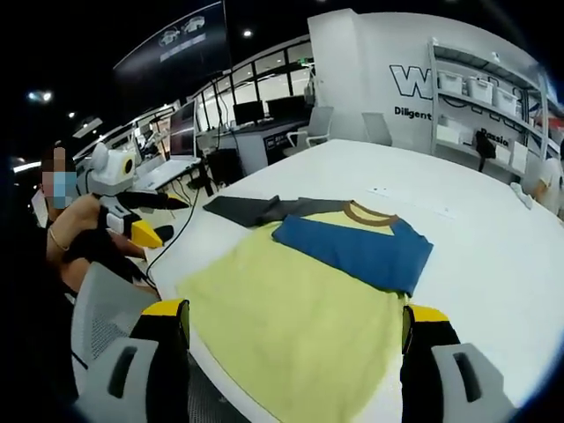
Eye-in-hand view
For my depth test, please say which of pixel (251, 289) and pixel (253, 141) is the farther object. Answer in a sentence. I'd go with pixel (253, 141).
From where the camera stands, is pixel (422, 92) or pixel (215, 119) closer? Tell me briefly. Pixel (422, 92), by the look of it.
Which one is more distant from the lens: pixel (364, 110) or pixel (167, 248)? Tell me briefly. Farther: pixel (364, 110)
